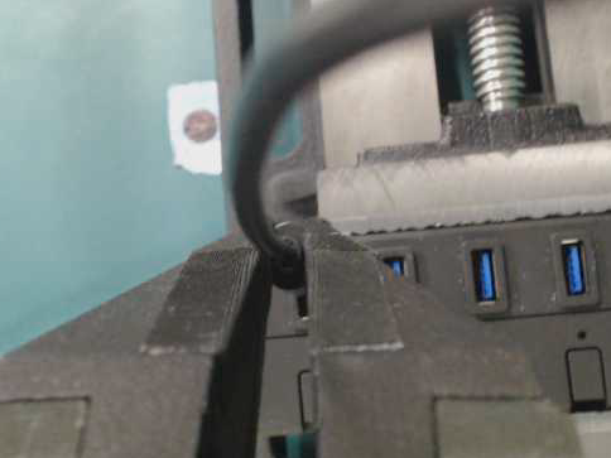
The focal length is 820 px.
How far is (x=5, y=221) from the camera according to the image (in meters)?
0.262

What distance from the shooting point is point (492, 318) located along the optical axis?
19.0 centimetres

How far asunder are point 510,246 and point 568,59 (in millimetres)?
62

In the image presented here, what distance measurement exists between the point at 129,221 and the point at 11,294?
0.044 meters

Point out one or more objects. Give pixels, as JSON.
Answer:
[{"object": "USB", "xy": [287, 263]}]

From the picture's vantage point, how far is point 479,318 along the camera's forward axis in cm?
19.1

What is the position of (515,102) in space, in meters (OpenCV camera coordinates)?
(0.053, -0.032, 0.206)

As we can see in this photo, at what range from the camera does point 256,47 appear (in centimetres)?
26.1

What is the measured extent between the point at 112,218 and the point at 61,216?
0.017 m

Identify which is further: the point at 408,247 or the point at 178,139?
the point at 178,139

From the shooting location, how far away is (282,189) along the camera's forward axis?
238 millimetres

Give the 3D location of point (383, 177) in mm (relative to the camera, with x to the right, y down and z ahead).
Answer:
(19, -12, 198)

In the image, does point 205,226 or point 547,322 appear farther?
point 205,226

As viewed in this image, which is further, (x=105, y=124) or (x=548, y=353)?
(x=105, y=124)

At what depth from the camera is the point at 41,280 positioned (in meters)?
0.259

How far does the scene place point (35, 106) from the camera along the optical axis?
265mm

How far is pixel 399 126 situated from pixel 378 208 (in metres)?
0.035

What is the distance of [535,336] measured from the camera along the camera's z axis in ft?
0.619
